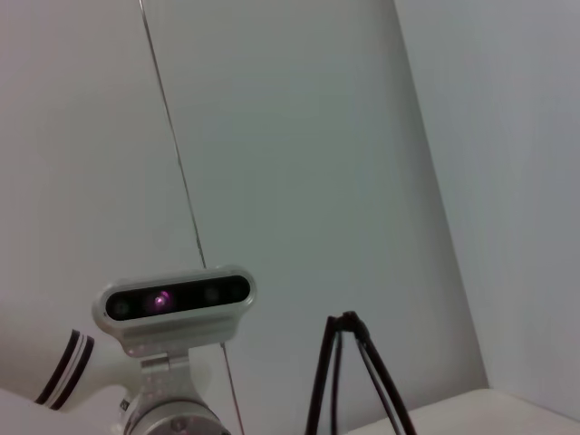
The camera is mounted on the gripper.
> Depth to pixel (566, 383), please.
65.0 cm from the camera.
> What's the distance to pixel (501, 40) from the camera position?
The depth is 60.9 cm.
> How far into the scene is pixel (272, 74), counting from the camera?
I'd say 74.6 cm.
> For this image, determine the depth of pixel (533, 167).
It's 60.8 cm away.
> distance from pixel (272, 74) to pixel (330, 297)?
About 31.7 cm apart.
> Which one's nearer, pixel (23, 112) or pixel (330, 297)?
Pixel (23, 112).
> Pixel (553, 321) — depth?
I'd estimate 64.1 cm.
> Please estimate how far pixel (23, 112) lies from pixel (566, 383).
Just about 71.6 cm.
